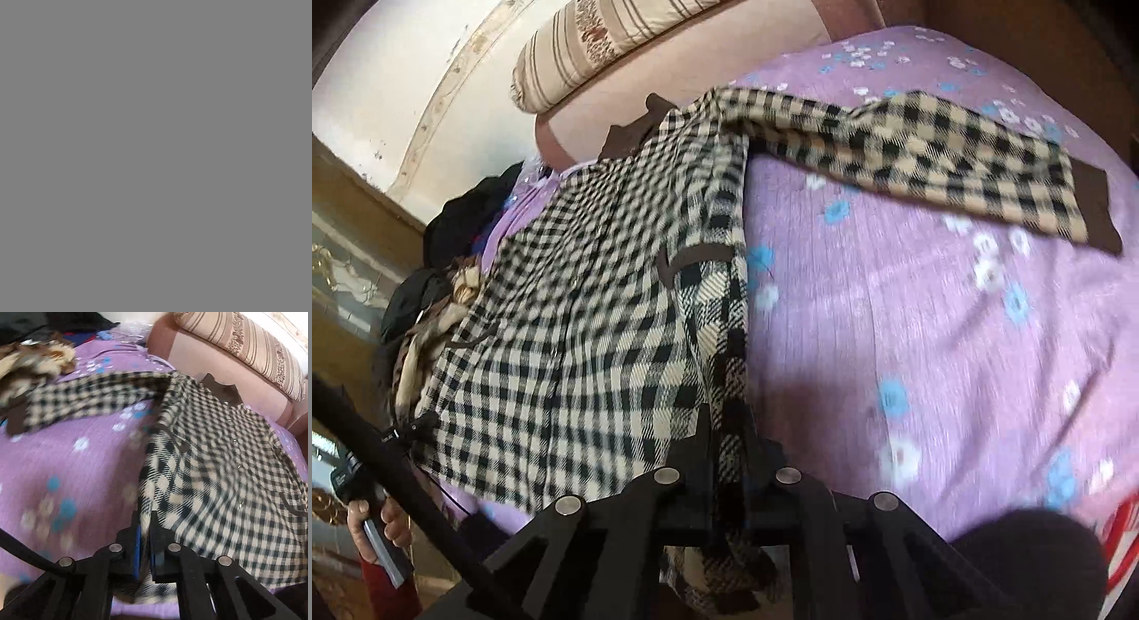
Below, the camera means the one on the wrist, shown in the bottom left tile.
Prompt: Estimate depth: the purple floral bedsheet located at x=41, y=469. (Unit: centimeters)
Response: 19.9 cm from the camera.

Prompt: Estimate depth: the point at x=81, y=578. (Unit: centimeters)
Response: 5.5 cm from the camera.

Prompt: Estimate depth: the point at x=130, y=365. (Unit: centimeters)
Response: 45.1 cm from the camera.

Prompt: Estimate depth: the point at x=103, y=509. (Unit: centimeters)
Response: 20.3 cm from the camera.

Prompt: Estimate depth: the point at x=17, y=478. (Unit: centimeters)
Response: 17.8 cm from the camera.

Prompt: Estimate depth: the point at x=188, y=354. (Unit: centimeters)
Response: 52.5 cm from the camera.

